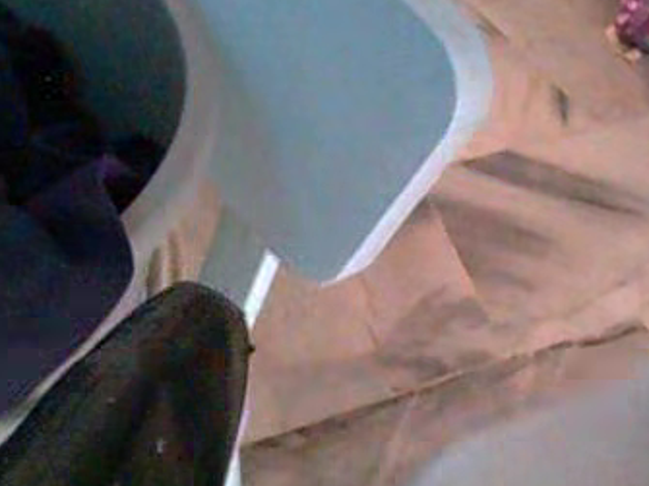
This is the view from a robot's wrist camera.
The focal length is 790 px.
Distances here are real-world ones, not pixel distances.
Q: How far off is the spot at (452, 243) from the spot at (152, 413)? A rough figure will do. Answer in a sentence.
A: It's about 116 cm.
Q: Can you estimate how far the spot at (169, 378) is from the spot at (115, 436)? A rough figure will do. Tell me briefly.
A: Just about 1 cm.
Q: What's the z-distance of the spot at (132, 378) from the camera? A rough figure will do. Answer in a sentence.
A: That's 8 cm.
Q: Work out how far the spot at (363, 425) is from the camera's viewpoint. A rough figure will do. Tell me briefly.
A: Estimated at 98 cm.
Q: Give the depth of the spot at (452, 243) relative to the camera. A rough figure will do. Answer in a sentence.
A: It's 121 cm away.
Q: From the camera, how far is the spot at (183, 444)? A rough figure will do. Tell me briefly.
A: 8 cm, roughly.
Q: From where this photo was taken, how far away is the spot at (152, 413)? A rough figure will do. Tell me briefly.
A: 8 cm from the camera.
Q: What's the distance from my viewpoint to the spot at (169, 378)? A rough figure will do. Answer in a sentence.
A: The camera is 8 cm from the spot at (169, 378).
